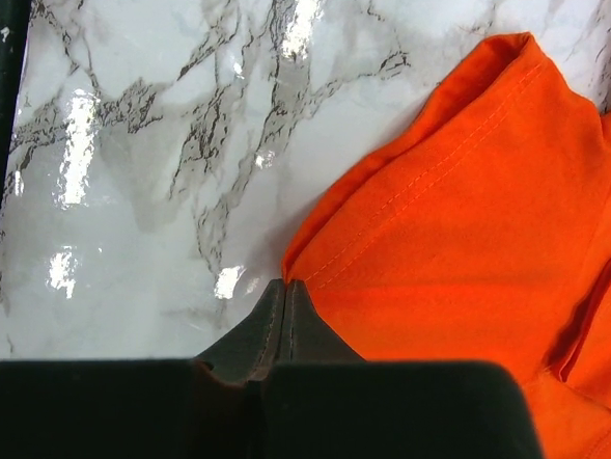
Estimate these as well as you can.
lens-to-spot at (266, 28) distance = 5.7 inches
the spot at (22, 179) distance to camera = 5.6 inches
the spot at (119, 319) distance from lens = 6.6 inches
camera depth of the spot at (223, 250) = 6.6 inches
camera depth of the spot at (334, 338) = 3.6 inches
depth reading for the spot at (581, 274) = 8.4 inches
